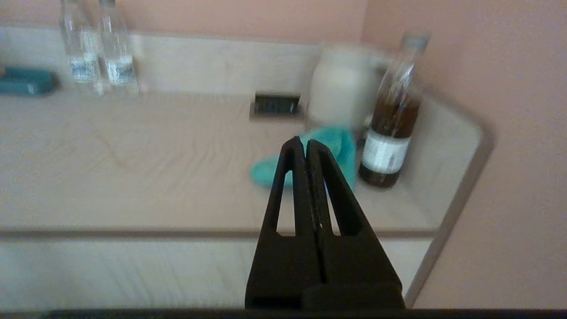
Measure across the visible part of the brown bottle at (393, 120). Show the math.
True span ≈ 22.2 cm
Opposite edges: (377, 186), (415, 34)
Span in pixels = sqrt((415 - 377)^2 + (186 - 34)^2) = 157 px
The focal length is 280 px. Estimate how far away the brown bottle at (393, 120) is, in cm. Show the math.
Depth = focal length * true span / span in pixels = 280 * 22.2 / 157 = 39.6 cm
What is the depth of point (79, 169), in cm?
45.6
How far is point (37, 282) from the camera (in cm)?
39.0
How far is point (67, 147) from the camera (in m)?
0.506
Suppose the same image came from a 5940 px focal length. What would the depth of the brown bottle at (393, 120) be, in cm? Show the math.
Depth = focal length * true span / span in pixels = 5940 * 22.2 / 157 = 839.9 cm
